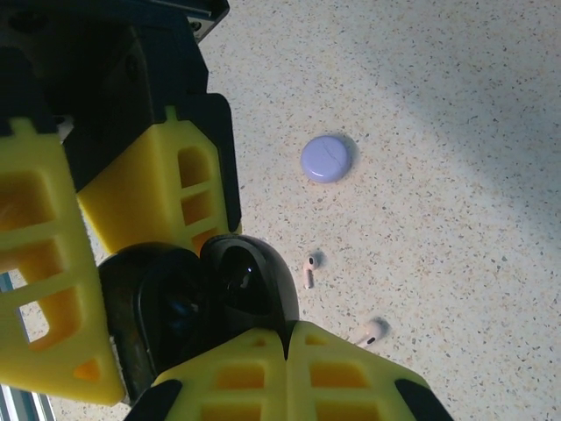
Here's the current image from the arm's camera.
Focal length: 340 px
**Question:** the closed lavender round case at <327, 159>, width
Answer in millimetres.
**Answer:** Just about 48 millimetres.

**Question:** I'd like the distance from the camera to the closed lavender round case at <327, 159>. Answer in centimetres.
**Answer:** 33.6 centimetres from the camera.

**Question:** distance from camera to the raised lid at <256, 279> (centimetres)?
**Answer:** 8.2 centimetres, roughly.

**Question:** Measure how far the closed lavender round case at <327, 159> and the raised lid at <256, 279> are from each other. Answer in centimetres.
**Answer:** Estimated: 26.8 centimetres.

